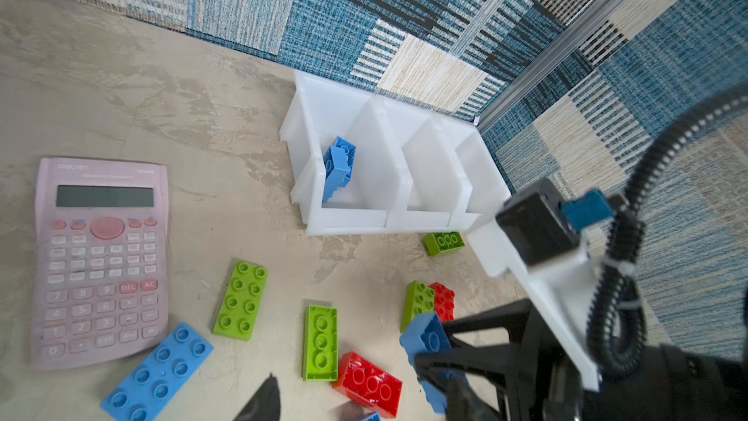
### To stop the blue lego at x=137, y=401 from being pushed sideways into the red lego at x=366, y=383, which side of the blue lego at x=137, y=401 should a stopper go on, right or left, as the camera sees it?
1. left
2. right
2

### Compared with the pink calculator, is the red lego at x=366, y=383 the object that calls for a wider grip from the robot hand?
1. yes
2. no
2

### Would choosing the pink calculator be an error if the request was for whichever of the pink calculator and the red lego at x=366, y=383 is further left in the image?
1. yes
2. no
2

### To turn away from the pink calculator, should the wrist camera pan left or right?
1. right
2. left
1

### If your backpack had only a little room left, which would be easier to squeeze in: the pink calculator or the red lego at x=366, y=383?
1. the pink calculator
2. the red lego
2

